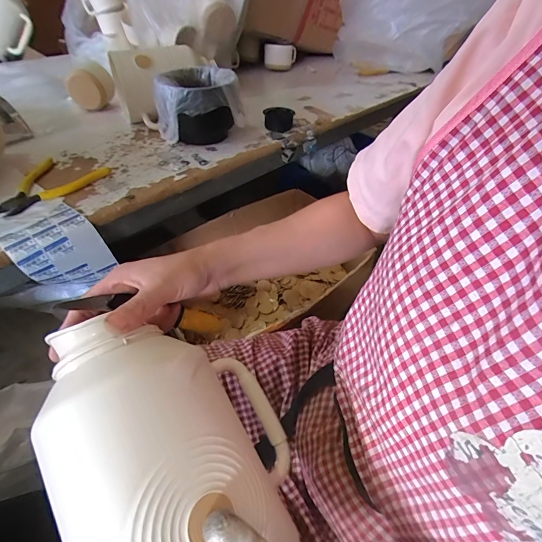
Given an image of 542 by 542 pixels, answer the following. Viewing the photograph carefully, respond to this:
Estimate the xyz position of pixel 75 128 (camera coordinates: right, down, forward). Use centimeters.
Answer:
(-42.6, -31.0, 74.6)

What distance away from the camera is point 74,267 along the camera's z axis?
496mm

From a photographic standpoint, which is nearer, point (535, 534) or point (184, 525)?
point (535, 534)

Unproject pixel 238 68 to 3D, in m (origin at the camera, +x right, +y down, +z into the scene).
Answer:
(-0.101, -0.633, 1.070)

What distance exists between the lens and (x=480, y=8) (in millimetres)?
889

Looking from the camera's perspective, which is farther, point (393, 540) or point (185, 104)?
point (185, 104)

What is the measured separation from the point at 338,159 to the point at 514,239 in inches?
53.86

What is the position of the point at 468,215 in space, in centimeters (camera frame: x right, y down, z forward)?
(11.5, -3.2, 19.9)

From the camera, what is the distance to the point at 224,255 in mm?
350

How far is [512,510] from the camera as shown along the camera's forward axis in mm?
164

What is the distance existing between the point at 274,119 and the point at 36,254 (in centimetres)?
52.9

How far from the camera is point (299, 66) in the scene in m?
1.122

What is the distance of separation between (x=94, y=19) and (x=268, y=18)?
2.420ft

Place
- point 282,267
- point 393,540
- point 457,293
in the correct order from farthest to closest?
point 282,267, point 393,540, point 457,293

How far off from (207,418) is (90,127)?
2.499 feet

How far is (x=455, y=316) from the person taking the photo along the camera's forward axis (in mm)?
202

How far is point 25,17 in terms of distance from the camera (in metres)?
1.147

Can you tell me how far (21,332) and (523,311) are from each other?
0.788 m

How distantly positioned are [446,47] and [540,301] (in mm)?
1181

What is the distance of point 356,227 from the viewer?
0.400m

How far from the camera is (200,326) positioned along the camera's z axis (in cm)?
37.3

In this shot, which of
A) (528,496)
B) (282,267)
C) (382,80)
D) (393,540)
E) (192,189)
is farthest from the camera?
(382,80)

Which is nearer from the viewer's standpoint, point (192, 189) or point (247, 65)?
point (192, 189)
